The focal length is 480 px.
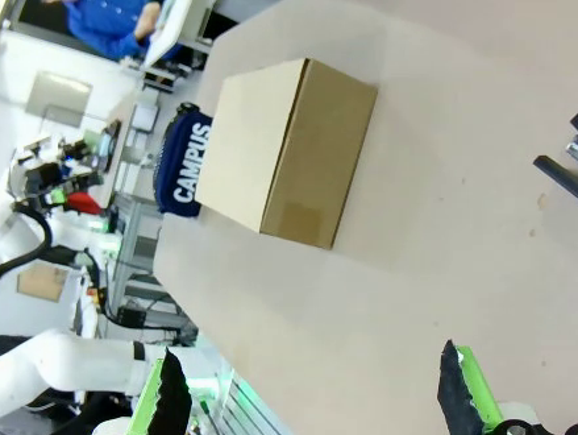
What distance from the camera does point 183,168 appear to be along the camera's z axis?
899 millimetres

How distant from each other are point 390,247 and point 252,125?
224 millimetres

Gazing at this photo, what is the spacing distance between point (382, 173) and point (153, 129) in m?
5.581

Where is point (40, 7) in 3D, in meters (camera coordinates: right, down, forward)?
(-3.244, -2.716, 5.227)

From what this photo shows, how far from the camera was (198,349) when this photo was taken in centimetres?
103.6

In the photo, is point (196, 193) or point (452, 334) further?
point (196, 193)

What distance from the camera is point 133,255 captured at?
234.9cm

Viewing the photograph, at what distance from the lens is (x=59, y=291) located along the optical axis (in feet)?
10.144

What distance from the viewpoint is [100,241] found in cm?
235.0

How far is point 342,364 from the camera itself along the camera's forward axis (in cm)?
45.0

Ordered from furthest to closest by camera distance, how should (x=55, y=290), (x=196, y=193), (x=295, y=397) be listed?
(x=55, y=290), (x=196, y=193), (x=295, y=397)

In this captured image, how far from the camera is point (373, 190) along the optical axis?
47.3 centimetres

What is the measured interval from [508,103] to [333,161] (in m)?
0.208

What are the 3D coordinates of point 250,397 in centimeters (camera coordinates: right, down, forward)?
(-7.4, 34.2, 86.9)

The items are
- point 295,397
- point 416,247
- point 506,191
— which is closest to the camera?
point 506,191

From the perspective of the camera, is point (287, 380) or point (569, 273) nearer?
point (569, 273)

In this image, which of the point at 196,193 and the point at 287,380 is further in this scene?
the point at 196,193

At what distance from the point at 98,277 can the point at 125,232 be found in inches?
13.84

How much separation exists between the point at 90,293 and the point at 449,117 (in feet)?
8.002

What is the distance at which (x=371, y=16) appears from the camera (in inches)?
21.31

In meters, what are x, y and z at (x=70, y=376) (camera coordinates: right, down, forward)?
(-0.405, 0.291, 0.791)

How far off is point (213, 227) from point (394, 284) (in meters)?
0.486

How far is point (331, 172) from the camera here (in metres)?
0.507
